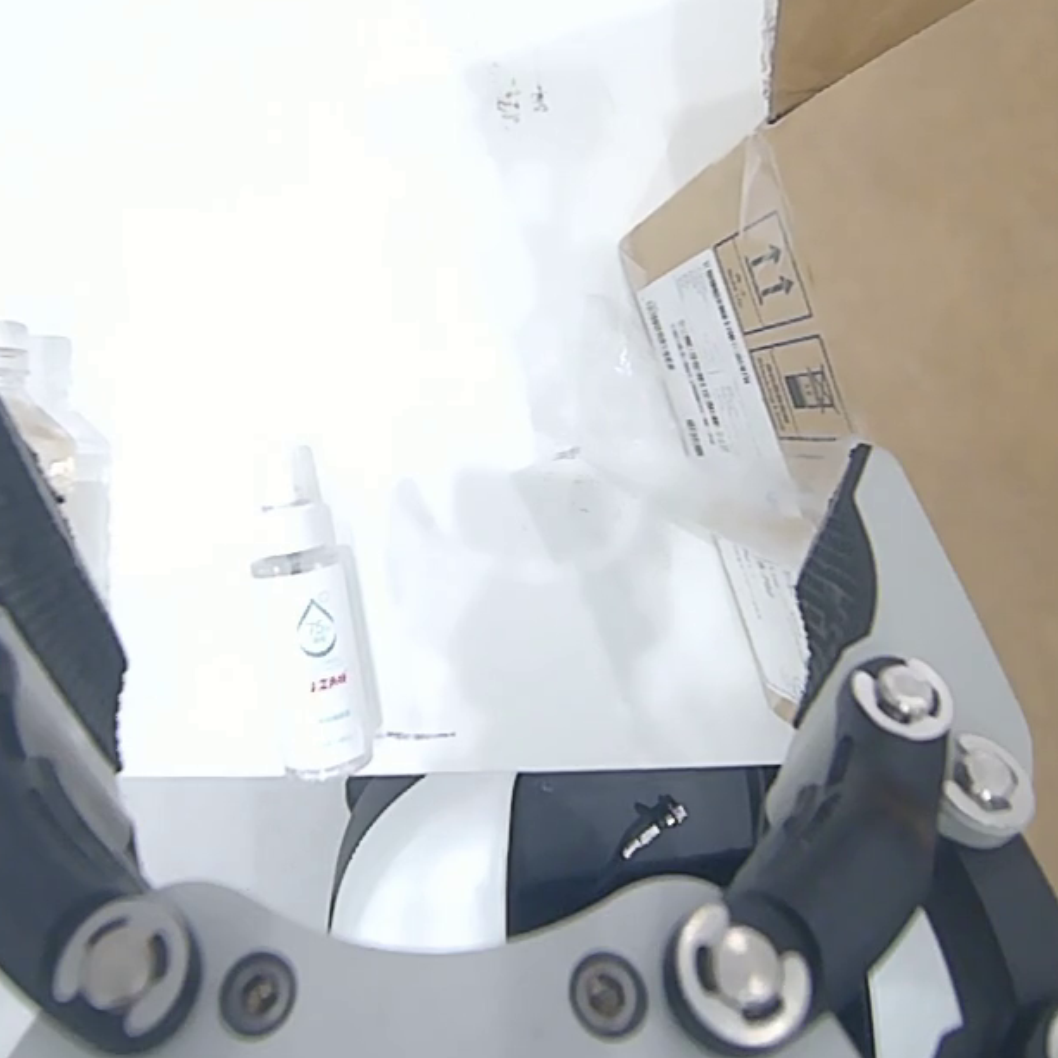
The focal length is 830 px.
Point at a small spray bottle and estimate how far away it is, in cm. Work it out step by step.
Position in the image: (309, 617)
Opposite edges: (273, 455), (335, 777)
Span in the image = √((335 − 273)² + (777 − 455)²) = 328 px
Actual span ≈ 13.6 cm
Depth = focal length × actual span ÷ span in the image = 830 × 13.6 ÷ 328 = 34.4 cm
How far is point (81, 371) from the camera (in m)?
0.373
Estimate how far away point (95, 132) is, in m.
0.375
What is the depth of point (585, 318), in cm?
39.0
